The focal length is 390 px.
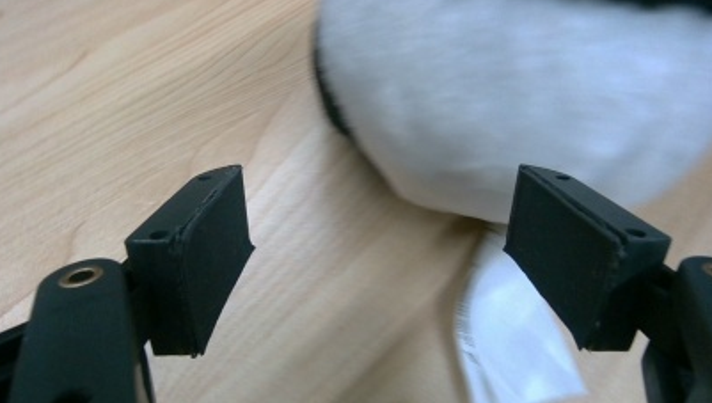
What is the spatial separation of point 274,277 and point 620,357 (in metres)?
0.127

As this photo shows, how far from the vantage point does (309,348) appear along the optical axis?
0.435 ft

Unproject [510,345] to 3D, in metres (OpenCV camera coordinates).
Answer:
(0.054, 0.050, 0.133)

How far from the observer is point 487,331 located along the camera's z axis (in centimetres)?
13.6

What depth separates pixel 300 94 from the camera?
0.193 meters

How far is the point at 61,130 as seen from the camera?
6.96 inches

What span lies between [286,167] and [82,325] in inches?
4.62

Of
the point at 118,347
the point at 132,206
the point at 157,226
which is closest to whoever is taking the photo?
the point at 118,347

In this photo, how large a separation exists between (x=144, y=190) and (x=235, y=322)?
71 mm

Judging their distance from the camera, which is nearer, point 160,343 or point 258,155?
point 160,343

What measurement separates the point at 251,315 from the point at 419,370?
62 mm

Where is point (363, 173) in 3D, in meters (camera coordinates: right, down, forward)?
(0.003, -0.012, 0.170)

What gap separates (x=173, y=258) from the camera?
72 millimetres

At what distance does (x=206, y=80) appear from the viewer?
196mm

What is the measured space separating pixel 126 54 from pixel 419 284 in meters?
0.191

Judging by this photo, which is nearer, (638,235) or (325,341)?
(638,235)

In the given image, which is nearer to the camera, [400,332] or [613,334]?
[613,334]

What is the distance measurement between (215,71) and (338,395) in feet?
0.537

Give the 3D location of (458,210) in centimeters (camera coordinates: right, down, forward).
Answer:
(4.4, 0.4, 16.3)

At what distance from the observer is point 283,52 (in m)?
0.208

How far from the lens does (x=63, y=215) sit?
155mm

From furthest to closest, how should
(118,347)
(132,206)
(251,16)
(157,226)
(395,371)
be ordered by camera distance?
(251,16) → (132,206) → (395,371) → (157,226) → (118,347)

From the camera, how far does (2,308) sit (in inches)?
5.36
